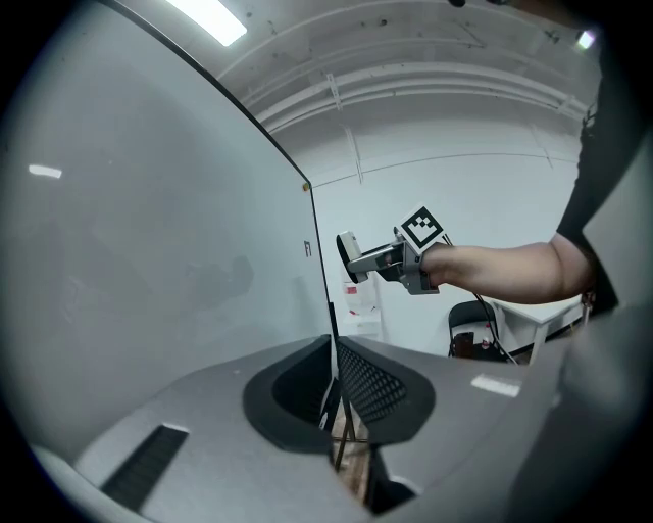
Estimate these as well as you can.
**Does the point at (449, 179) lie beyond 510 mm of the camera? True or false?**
True

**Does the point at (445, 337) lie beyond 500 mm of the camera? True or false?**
True

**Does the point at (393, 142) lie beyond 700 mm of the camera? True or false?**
True

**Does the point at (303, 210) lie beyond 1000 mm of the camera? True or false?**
False

